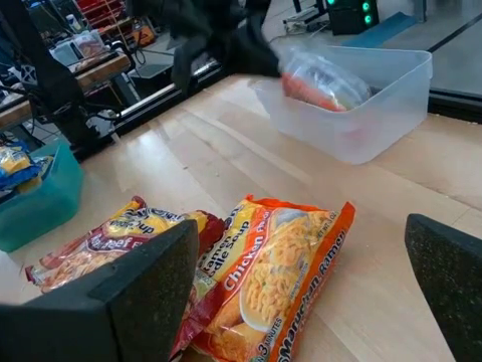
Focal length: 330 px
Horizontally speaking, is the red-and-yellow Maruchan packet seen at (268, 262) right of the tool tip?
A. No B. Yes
A
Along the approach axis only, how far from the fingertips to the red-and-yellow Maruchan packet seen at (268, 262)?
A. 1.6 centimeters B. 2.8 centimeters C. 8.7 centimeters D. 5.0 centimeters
C
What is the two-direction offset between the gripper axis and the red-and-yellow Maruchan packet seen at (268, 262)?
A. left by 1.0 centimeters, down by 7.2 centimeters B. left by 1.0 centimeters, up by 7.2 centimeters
A
